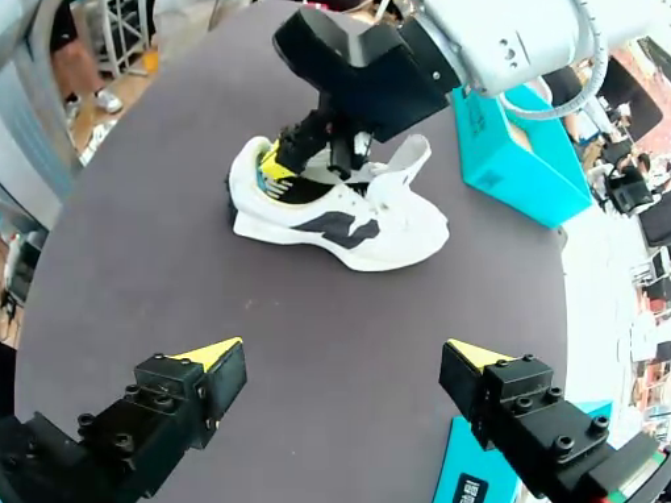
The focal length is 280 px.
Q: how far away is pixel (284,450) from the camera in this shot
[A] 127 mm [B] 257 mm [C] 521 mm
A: [B] 257 mm
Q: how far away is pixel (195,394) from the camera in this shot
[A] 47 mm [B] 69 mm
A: [B] 69 mm
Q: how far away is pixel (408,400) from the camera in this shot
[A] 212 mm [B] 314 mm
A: [B] 314 mm
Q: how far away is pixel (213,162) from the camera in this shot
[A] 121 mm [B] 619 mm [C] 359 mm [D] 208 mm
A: [C] 359 mm
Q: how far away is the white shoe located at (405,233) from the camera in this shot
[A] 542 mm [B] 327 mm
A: [B] 327 mm
